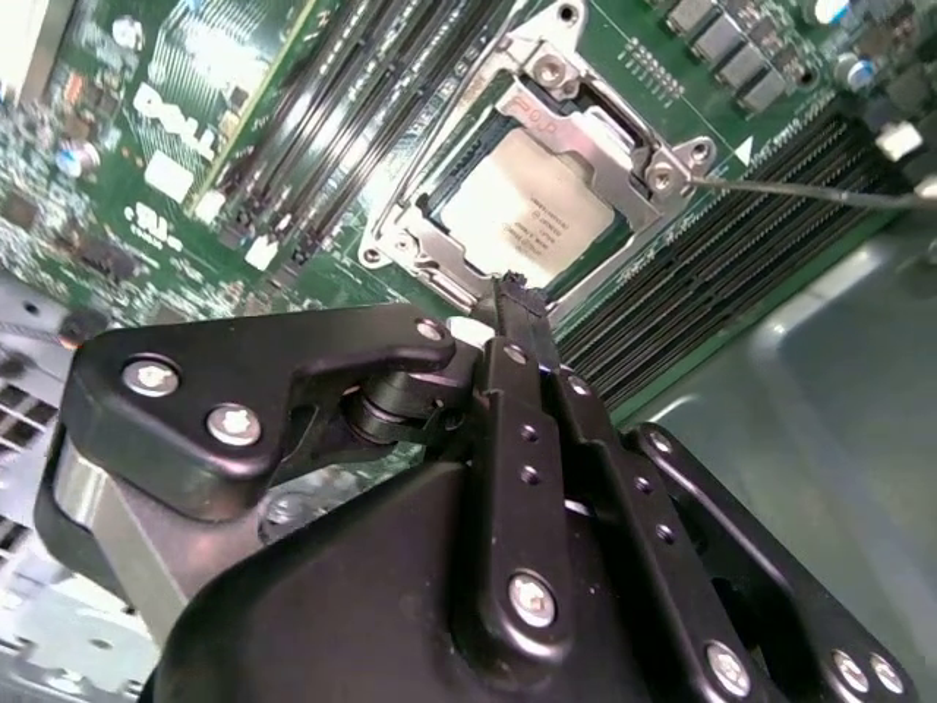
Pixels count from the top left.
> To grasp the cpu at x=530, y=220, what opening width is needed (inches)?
Roughly 1.7 inches
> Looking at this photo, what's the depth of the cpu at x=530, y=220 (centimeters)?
Roughly 18.1 centimeters
